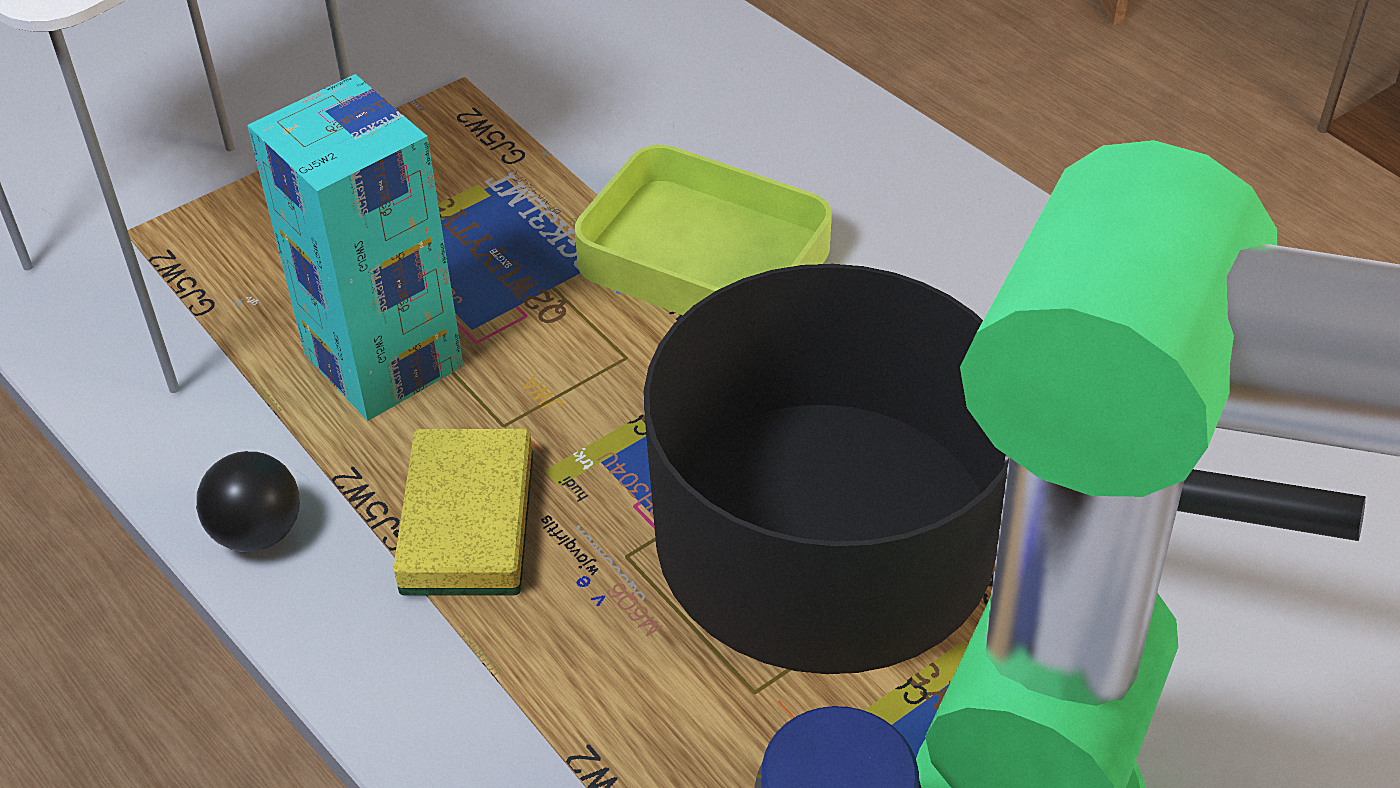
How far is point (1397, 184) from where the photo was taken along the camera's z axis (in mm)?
2179

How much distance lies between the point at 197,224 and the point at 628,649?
45.7cm

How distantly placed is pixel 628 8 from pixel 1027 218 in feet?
1.20

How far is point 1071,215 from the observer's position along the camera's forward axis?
0.62 m

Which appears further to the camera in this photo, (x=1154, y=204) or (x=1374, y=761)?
(x=1374, y=761)

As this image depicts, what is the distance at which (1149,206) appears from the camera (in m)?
0.62

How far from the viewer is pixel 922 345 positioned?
1.02 m

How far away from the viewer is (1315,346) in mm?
605

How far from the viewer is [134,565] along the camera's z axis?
1807 mm

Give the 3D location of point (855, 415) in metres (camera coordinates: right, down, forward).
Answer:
(0.093, 0.013, 1.079)

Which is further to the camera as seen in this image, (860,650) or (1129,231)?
(860,650)

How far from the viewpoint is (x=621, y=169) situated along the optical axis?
1193mm

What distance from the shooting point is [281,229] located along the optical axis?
103.2 cm

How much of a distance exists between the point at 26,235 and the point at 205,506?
0.33m

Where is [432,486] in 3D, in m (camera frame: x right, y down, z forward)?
(-0.152, 0.052, 1.019)

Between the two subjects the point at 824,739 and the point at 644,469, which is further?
the point at 644,469

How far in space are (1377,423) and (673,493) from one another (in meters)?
0.39
